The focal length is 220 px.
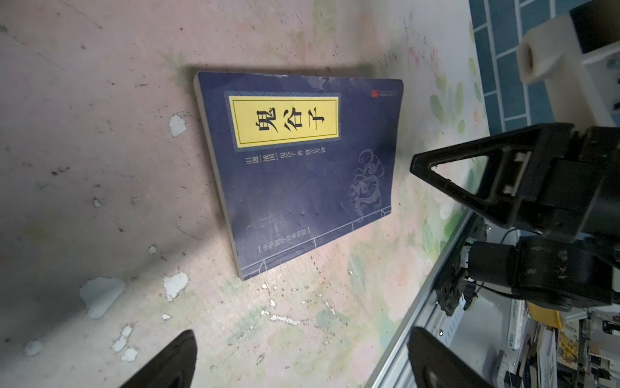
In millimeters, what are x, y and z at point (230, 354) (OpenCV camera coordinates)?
(-52, 98, 161)

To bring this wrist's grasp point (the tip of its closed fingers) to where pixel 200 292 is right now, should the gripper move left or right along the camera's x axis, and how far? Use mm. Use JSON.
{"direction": "left", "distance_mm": 68}

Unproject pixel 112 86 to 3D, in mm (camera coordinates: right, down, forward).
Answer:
(-104, -65, 120)

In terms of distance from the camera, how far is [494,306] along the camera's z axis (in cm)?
49.7

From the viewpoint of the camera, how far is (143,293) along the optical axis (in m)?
0.129

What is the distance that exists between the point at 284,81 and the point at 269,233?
0.104 metres

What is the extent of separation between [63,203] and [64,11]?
9.0 cm

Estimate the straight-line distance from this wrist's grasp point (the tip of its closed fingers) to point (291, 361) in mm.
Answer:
122

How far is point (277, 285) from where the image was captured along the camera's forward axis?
18.2 cm

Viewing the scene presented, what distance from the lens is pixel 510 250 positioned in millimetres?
326

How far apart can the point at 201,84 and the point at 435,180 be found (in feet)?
0.601

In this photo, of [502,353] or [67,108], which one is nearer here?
[67,108]

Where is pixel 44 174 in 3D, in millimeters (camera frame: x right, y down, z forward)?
(-126, -18, 107)

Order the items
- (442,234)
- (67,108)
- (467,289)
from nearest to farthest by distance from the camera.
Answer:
(67,108)
(442,234)
(467,289)

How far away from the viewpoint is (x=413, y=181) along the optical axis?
29.6cm

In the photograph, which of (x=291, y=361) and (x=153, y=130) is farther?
(x=291, y=361)

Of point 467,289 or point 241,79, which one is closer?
point 241,79

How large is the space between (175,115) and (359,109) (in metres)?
0.148

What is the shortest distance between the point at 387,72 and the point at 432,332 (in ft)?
1.134

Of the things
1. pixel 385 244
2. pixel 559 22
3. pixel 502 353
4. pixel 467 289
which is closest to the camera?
pixel 559 22

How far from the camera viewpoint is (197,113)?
5.68 inches

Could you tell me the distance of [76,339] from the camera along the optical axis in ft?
0.371

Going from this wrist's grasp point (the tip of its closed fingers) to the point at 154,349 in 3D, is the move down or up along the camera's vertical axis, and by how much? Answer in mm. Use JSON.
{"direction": "down", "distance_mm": 27}

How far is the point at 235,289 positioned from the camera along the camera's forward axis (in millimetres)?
162

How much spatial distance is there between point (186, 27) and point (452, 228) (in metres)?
0.425

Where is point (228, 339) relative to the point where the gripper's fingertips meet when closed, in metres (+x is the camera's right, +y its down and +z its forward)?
(-0.052, 0.036, 0.065)

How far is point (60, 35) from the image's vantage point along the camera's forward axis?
0.357 ft
